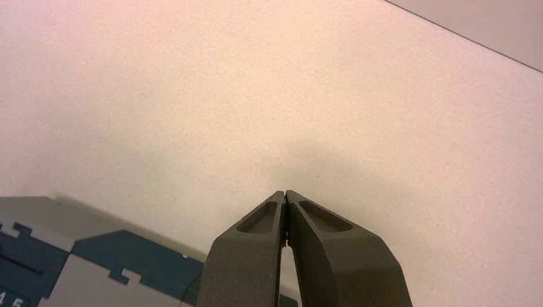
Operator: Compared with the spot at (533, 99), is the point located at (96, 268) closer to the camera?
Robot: yes
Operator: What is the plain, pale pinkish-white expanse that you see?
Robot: A flat surface, like a tabletop
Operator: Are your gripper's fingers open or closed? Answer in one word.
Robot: Closed
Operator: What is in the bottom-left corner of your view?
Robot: It is a grey and dark teal object with notched, puzzle-like edges and some numbers on it.
